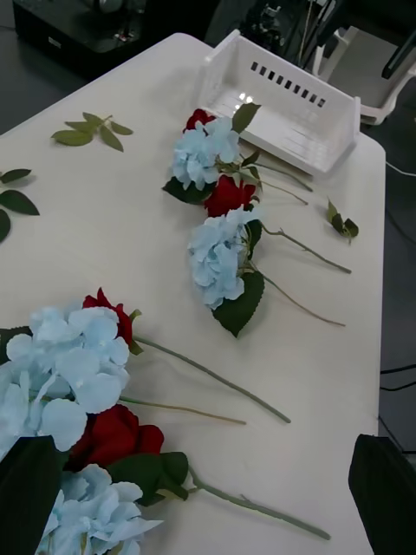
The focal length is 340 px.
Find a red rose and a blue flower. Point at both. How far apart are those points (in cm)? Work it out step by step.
Red rose: pixel (125, 324), depth ≈ 37.7 cm
Blue flower: pixel (216, 253), depth ≈ 47.1 cm
Gap across the image ≈ 13.4 cm
Depth gap = 47.1 − 37.7 = 9.4 cm
Straight-line distance = √(gap across the image² + depth gap²) = √(13.4² + 9.4²) = 16.4 cm
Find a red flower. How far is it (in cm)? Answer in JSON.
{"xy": [225, 195], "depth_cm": 55.9}
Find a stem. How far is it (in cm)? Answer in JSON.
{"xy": [140, 340], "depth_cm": 43.7}
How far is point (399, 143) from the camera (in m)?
3.06
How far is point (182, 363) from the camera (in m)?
0.44
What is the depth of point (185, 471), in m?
0.35
